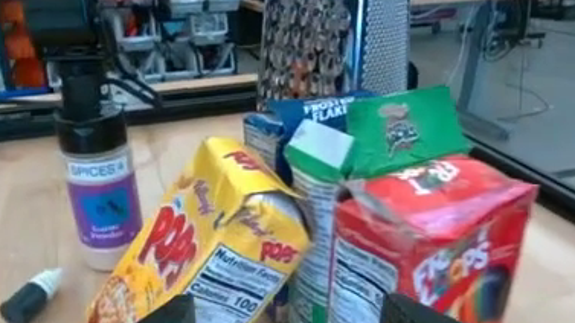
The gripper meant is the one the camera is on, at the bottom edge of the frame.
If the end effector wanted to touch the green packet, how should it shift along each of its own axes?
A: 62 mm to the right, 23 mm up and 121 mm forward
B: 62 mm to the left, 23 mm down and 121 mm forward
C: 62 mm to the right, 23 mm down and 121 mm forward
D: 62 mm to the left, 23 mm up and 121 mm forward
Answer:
A
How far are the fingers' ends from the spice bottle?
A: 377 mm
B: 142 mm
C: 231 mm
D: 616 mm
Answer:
C
